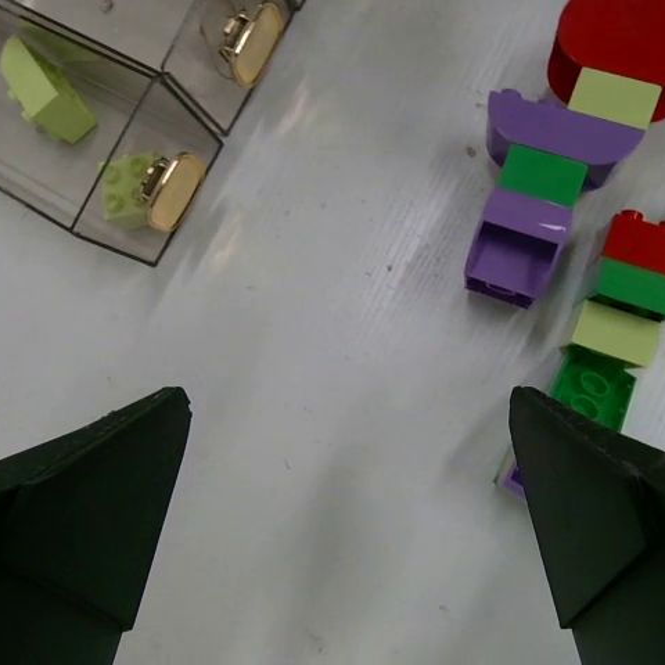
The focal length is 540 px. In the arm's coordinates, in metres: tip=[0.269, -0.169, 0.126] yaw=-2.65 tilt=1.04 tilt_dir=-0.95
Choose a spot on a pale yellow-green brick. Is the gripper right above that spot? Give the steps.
Pale yellow-green brick: at (606, 96)
Going straight down, the gripper lands at: (404, 405)
Offset right in the picture ~ 0.090 m
Offset up in the picture ~ 0.121 m
Picture right, in the arm's axes = (cos(yaw), sin(yaw)) = (cos(-2.65), sin(-2.65)) = (-0.882, -0.472)
Picture up, in the arm's axes = (-sin(yaw), cos(yaw)) = (0.472, -0.882)
Move = offset right * picture right + offset up * picture up = 0.090 * (-0.882, -0.472) + 0.121 * (0.472, -0.882) = (-0.022, -0.149) m
Goal = tip + move = (0.269, -0.169) + (-0.022, -0.149) = (0.247, -0.318) m
Distance to move = sqrt((-0.022)**2 + (-0.149)**2) = 0.151 m
Lined up (within 0.02 m)? 0.151 >= 0.02, so no
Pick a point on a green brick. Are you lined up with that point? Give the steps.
Green brick: at (545, 176)
Going straight down, the gripper lands at: (404, 405)
Offset right in the picture ~ 0.065 m
Offset up in the picture ~ 0.089 m
Picture right, in the arm's axes = (cos(yaw), sin(yaw)) = (cos(-2.65), sin(-2.65)) = (-0.882, -0.472)
Picture up, in the arm's axes = (-sin(yaw), cos(yaw)) = (0.472, -0.882)
Move = offset right * picture right + offset up * picture up = 0.065 * (-0.882, -0.472) + 0.089 * (0.472, -0.882) = (-0.015, -0.109) m
Goal = tip + move = (0.269, -0.169) + (-0.015, -0.109) = (0.254, -0.278) m
Distance to move = sqrt((-0.015)**2 + (-0.109)**2) = 0.110 m
Lined up (within 0.02 m)? 0.110 >= 0.02, so no
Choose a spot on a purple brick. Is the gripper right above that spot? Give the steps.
Purple brick: at (522, 232)
Going straight down, the gripper lands at: (404, 405)
Offset right in the picture ~ 0.054 m
Offset up in the picture ~ 0.062 m
Picture right, in the arm's axes = (cos(yaw), sin(yaw)) = (cos(-2.65), sin(-2.65)) = (-0.882, -0.472)
Picture up, in the arm's axes = (-sin(yaw), cos(yaw)) = (0.472, -0.882)
Move = offset right * picture right + offset up * picture up = 0.054 * (-0.882, -0.472) + 0.062 * (0.472, -0.882) = (-0.018, -0.080) m
Goal = tip + move = (0.269, -0.169) + (-0.018, -0.080) = (0.251, -0.249) m
Distance to move = sqrt((-0.018)**2 + (-0.080)**2) = 0.082 m
Lined up (within 0.02 m)? 0.082 >= 0.02, so no
